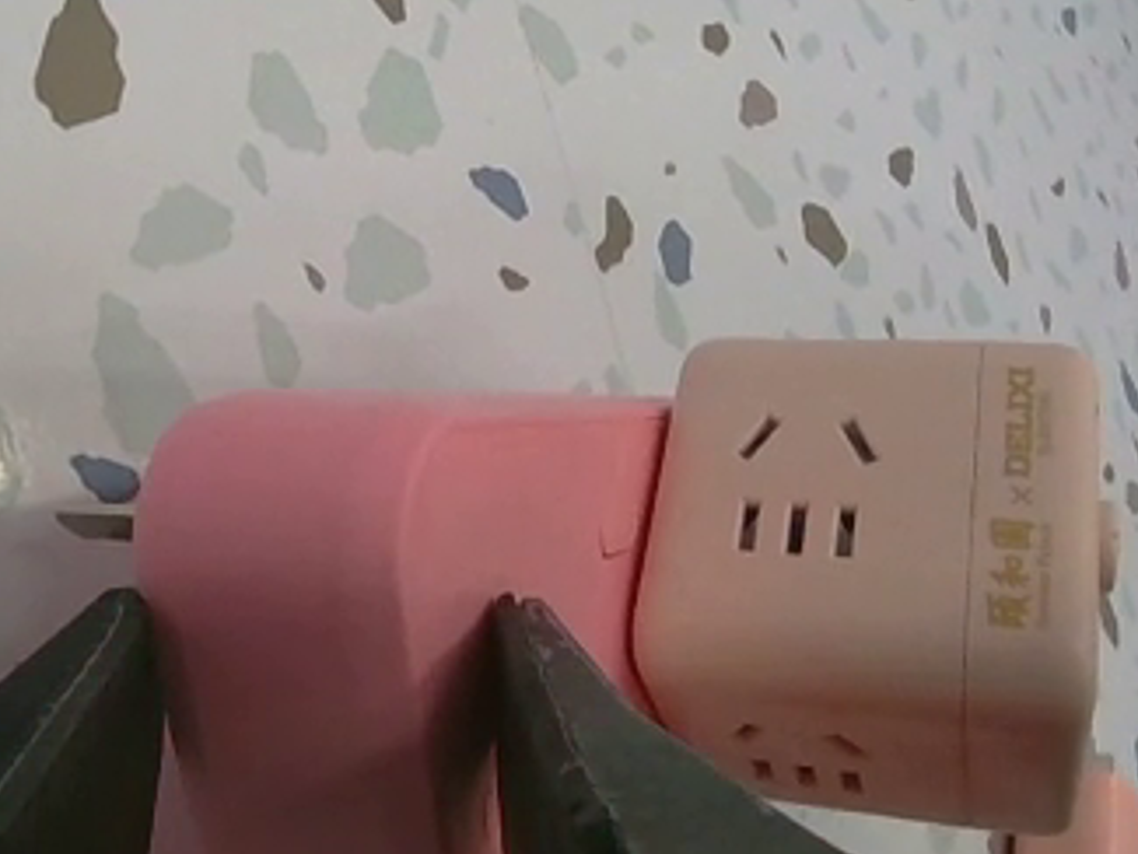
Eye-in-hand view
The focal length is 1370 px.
estimated width of the plug located at (880, 561) ... 5.6 cm
